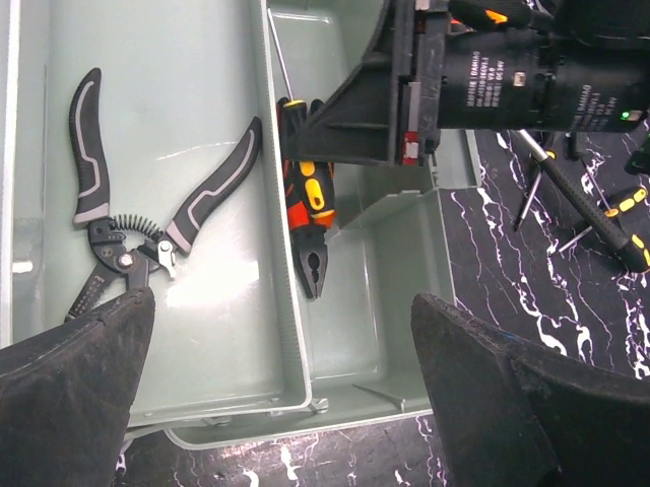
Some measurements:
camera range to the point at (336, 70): 48.0 cm
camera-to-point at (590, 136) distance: 58.7 cm
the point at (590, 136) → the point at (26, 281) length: 64.0 cm
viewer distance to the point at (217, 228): 27.4 cm
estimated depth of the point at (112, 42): 28.0 cm
